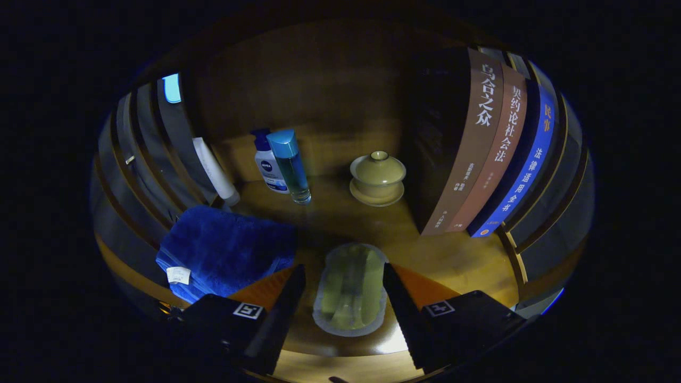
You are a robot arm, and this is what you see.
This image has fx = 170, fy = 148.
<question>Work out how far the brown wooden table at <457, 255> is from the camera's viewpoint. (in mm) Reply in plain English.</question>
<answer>Roughly 189 millimetres.</answer>
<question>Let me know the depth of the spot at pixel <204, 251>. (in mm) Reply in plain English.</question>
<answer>It's about 148 millimetres away.</answer>
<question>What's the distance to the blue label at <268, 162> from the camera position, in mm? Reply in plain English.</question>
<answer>Maybe 251 millimetres.</answer>
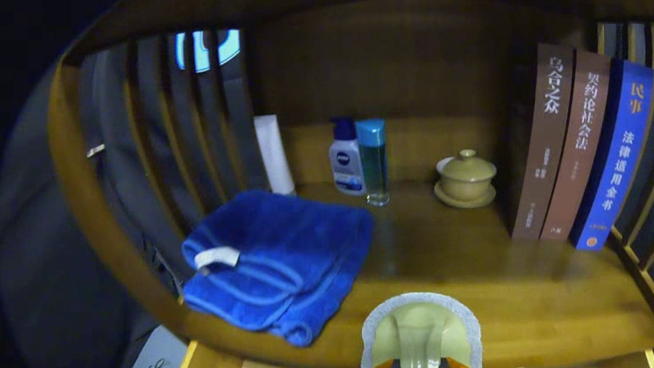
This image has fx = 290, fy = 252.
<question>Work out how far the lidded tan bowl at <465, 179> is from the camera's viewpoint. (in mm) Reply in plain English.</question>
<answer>Roughly 341 millimetres.</answer>
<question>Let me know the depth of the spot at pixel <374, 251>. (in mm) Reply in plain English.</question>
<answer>It's about 330 millimetres away.</answer>
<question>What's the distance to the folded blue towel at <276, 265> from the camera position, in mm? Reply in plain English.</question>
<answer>Maybe 252 millimetres.</answer>
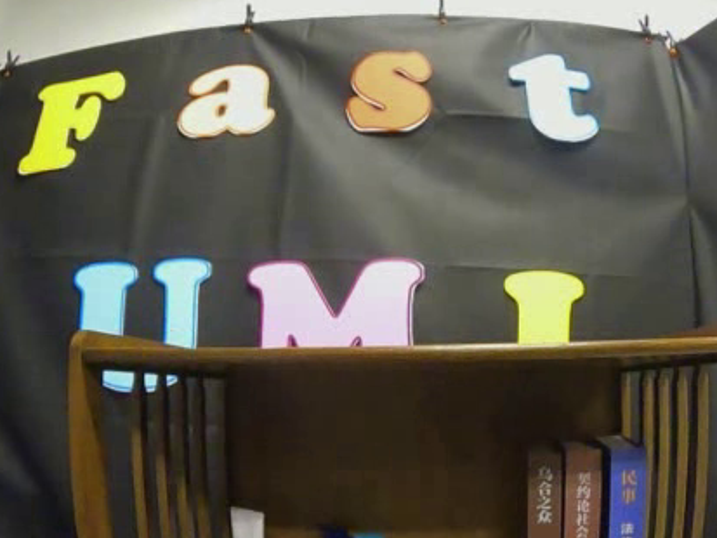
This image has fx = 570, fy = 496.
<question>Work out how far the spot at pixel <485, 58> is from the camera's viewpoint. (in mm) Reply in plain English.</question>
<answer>Roughly 1275 millimetres.</answer>
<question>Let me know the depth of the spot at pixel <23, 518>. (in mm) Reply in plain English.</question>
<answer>It's about 1044 millimetres away.</answer>
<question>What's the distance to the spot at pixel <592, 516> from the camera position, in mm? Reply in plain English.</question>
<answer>Maybe 488 millimetres.</answer>
